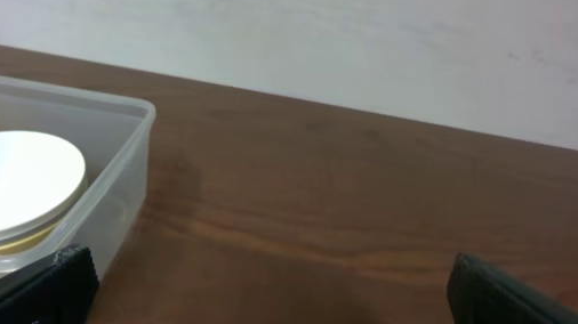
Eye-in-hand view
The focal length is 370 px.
Where along the depth axis is the point at <563, 163>, counting from the camera?
Options: 178 mm | 1019 mm | 570 mm | 319 mm
Answer: 570 mm
Which one is closer to the lens, the point at <483, 244> or the point at <17, 59>, in this image?
Options: the point at <483, 244> | the point at <17, 59>
Answer: the point at <483, 244>
Quick one: depth of the point at <18, 92>?
Options: 302 mm | 603 mm
Answer: 302 mm
From where this photo was taken, how far away is the point at <176, 80>?
Options: 593 mm | 1753 mm | 1020 mm
Answer: 593 mm
